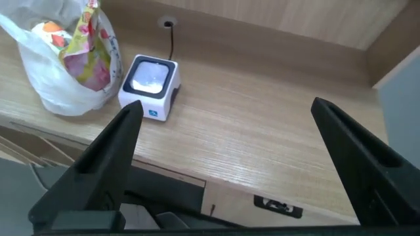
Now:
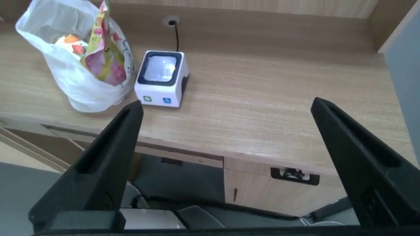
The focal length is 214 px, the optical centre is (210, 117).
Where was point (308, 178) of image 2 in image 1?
[291, 210]
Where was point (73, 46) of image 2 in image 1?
[53, 36]
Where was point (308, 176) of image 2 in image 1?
[291, 207]
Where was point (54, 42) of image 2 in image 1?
[30, 28]
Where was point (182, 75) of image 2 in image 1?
[172, 87]
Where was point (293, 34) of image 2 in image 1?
[292, 56]
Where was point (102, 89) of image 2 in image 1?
[80, 93]
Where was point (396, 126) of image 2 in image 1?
hidden
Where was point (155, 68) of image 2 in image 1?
[144, 76]
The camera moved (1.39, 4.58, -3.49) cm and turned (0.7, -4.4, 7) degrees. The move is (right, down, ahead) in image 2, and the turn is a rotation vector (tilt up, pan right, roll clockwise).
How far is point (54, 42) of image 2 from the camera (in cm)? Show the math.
In image 1: (30, 28)
Lens distortion: too large to triangulate
Estimated depth ≈ 57.0 cm
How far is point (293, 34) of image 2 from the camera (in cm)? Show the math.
In image 1: (292, 56)
Lens distortion: small
With the camera's turn undone = (292, 56) rotated by (-0.7, 4.4, -7) degrees = (303, 46)
Disparity in y = 46 - 34 = 12 px
Pixels from centre = 46 - 117 = -71 px
Depth = (focal length * move down - pixels from centre * move ahead) / disparity = (214 * 4.58 - (-71) * (-3.49)) / 12 = (980.12 - 247.79) / 12 = 732.33 / 12 = 61.0 cm
